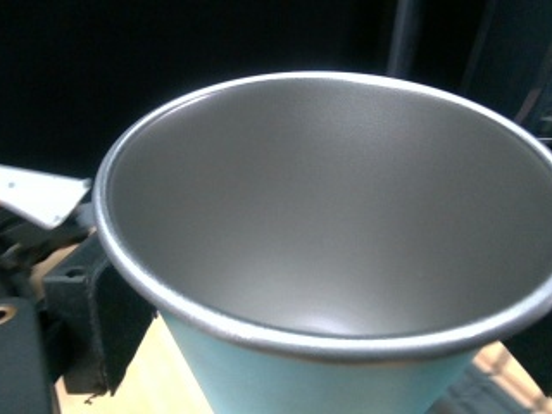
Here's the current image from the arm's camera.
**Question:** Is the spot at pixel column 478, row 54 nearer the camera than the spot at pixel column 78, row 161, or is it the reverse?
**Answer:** The spot at pixel column 78, row 161

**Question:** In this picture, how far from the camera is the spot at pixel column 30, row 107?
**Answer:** 0.822 meters

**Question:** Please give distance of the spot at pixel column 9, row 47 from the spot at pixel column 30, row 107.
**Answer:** 0.126 meters

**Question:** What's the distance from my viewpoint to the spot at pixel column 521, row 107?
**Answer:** 1.191 meters

